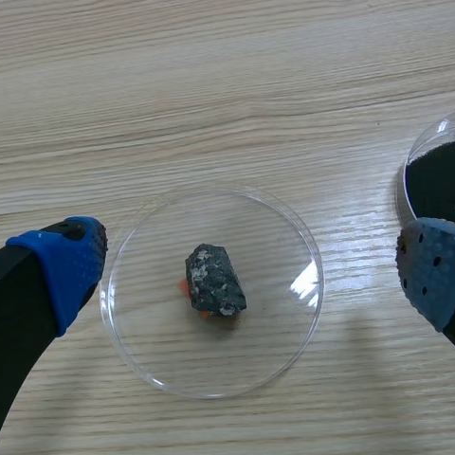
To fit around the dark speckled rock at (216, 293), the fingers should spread 19 mm.
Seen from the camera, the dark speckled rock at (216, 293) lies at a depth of 141 mm.
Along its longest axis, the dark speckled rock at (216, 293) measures 29 mm.
